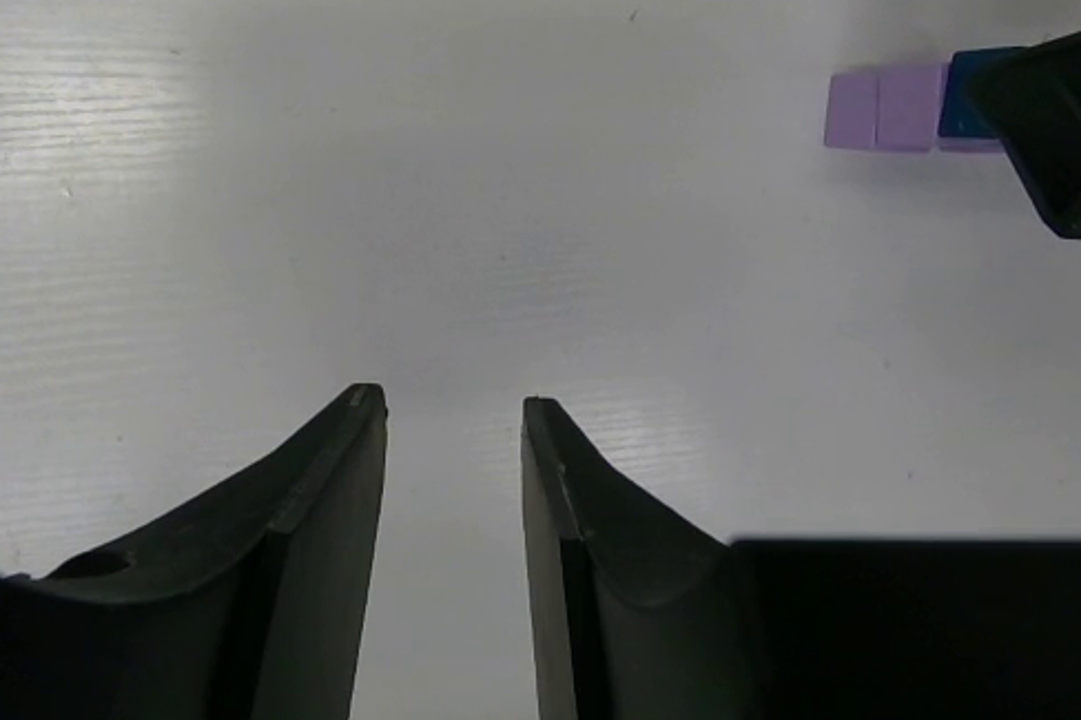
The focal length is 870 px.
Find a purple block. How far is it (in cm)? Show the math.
Position in the image: (849, 91)
Edges: (850, 74), (850, 149)
Size in the image = 149 - 74 = 75 px
Real size ≈ 3.0 cm
Distance = focal length · real size / size in the image = 870 · 3.0 / 75 = 34.8 cm
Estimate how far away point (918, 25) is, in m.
0.368
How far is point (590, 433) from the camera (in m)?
0.367
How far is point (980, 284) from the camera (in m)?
0.410
